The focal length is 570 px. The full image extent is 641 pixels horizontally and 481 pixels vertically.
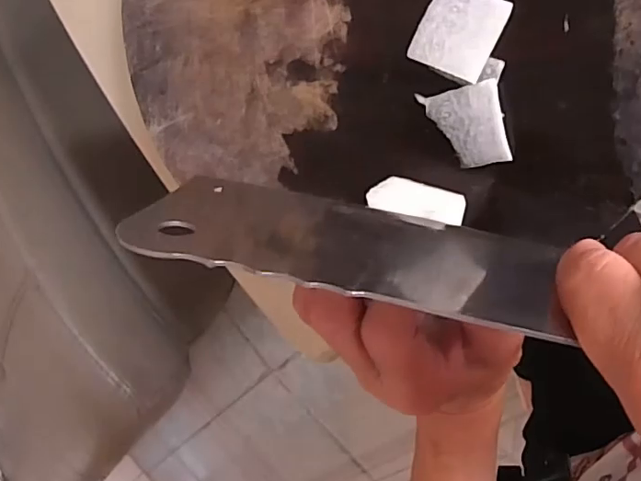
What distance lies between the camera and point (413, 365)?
20.7 centimetres

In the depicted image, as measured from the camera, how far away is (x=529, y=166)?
214mm

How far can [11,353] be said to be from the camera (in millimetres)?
815

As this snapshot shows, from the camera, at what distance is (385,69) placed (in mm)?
233

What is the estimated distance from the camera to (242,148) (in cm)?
29.0

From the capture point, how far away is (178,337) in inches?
31.58

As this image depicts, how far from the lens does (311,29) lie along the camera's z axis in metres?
0.246

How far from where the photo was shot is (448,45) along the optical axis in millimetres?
208

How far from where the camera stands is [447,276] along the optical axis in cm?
23.8
